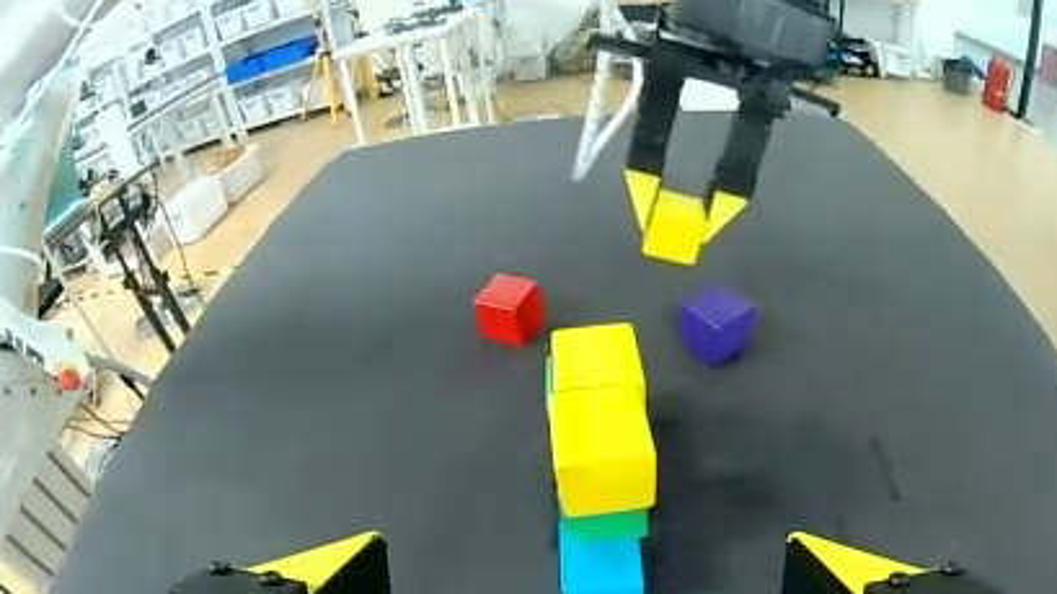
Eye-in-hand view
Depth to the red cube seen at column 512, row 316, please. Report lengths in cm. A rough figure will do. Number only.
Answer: 31
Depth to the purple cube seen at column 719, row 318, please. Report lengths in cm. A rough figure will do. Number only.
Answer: 30
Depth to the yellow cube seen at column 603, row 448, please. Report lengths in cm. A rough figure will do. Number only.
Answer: 16
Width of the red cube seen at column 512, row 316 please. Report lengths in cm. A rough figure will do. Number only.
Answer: 4
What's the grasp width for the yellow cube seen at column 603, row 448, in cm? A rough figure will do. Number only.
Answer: 3
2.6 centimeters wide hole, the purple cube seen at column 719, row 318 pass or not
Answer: no
